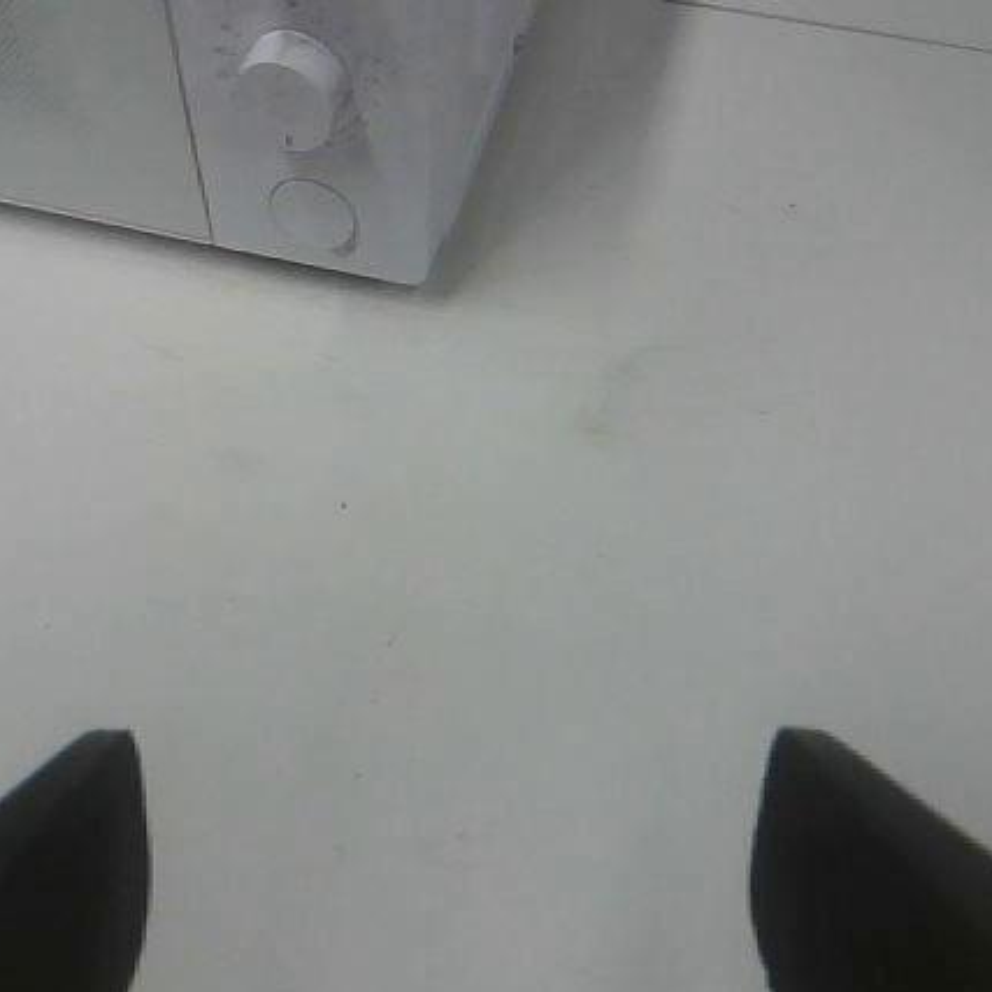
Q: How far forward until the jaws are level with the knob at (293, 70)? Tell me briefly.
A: Looking down the gripper's axis, the fingertips are behind the knob at (293, 70) by 12.2 in.
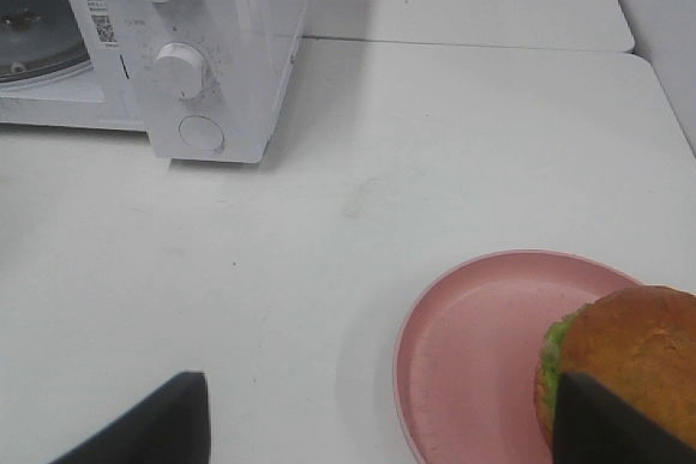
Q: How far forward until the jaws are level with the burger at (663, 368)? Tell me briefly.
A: Looking down the gripper's axis, the fingertips are behind the burger at (663, 368) by 5.3 in.
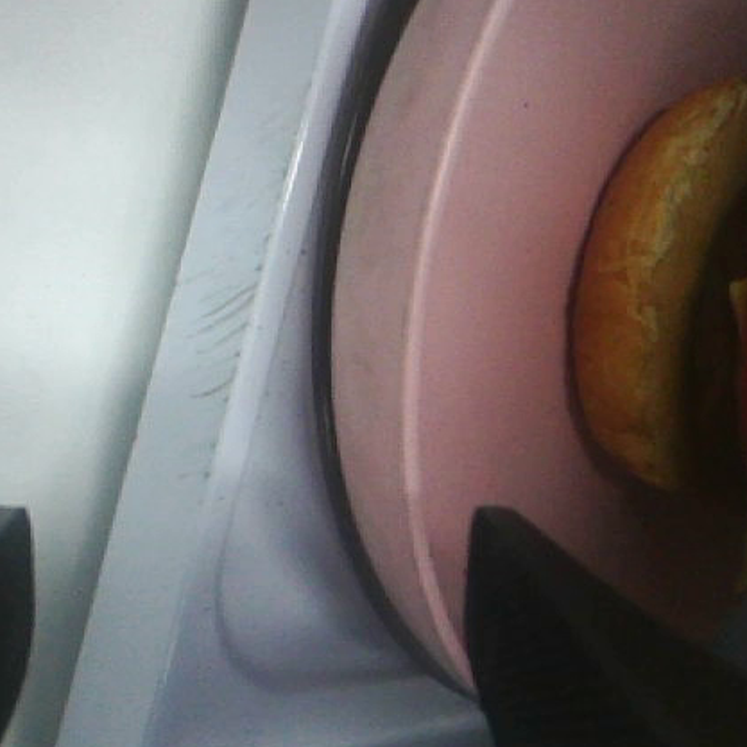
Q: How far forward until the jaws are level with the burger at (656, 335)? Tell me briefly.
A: Looking down the gripper's axis, the fingertips are behind the burger at (656, 335) by 3.3 in.
